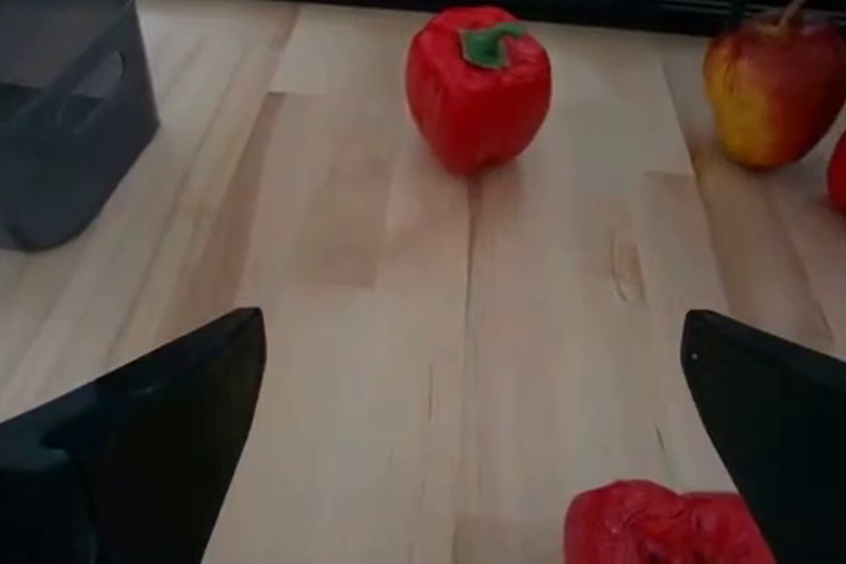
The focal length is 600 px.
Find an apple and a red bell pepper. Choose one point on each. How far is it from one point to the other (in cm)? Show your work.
Apple: pixel (780, 59), depth ≈ 33.0 cm
Red bell pepper: pixel (476, 69), depth ≈ 30.5 cm
Offset in the image plane ≈ 17.2 cm
Depth offset = 33.0 - 30.5 = 2.5 cm
Straight-line distance = sqrt(offset in the image plane^2 + depth offset^2) = sqrt(17.2^2 + 2.5^2) = 17.4 cm
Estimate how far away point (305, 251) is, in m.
0.31
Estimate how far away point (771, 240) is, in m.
0.33
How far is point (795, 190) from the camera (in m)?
0.36
